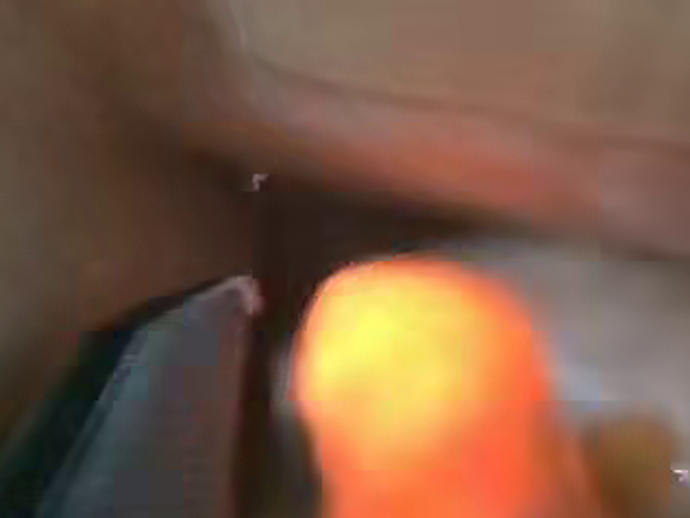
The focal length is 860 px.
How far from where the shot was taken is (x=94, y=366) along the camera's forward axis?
7.8cm

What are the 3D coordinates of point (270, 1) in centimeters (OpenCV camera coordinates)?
(-0.7, -2.7, 8.9)

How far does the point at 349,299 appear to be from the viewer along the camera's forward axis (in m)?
0.123

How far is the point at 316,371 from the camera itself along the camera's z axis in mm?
123

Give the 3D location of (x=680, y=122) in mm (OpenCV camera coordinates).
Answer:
(35, -14, 87)

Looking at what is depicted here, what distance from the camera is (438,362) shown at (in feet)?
0.421

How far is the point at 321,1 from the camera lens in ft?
0.281

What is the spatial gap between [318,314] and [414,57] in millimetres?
41

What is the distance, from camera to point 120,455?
2.92 inches

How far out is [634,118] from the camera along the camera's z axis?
8.8cm

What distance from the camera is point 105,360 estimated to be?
0.260ft

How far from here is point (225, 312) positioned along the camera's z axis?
0.110 m

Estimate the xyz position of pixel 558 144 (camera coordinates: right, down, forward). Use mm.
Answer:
(26, -14, 104)
